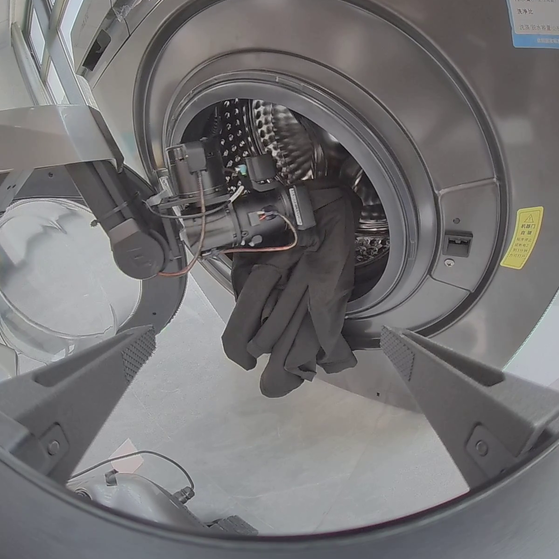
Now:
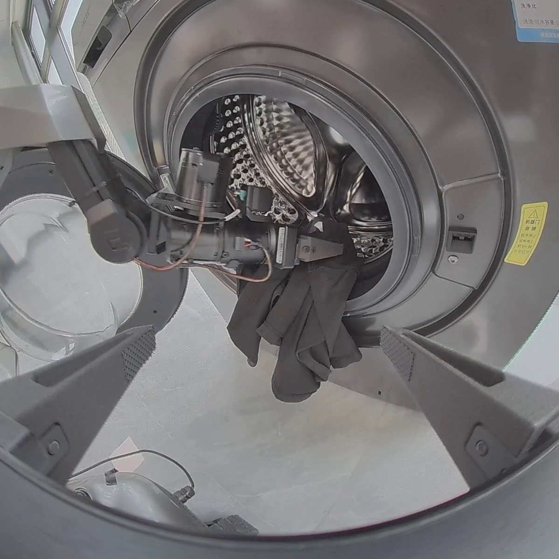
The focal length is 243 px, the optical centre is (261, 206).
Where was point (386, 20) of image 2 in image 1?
[382, 26]
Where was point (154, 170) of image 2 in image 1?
[153, 172]
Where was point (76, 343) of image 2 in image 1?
[76, 344]
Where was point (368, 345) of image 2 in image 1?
[366, 347]
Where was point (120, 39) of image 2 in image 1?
[119, 43]
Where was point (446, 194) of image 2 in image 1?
[442, 199]
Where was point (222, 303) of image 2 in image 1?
[221, 306]
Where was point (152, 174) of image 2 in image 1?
[151, 176]
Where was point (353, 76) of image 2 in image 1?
[350, 82]
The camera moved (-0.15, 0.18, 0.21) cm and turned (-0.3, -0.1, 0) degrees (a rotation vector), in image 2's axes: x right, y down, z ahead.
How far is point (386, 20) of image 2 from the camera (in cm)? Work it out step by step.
Match in image 1: (382, 26)
Lens distortion: too large to triangulate
Estimated depth: about 10.5 cm
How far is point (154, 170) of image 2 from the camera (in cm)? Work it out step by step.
Match in image 1: (153, 172)
Lens distortion: too large to triangulate
Estimated depth: about 37.3 cm
